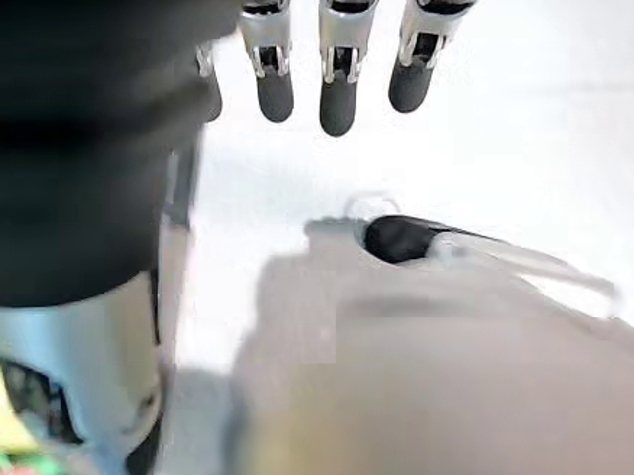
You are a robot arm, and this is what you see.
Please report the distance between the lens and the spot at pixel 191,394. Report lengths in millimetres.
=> 630 millimeters.
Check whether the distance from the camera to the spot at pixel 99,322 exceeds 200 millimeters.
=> Nope.
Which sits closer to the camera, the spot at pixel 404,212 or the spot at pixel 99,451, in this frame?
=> The spot at pixel 99,451.
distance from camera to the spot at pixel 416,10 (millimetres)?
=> 133 millimeters.
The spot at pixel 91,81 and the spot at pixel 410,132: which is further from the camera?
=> The spot at pixel 410,132.
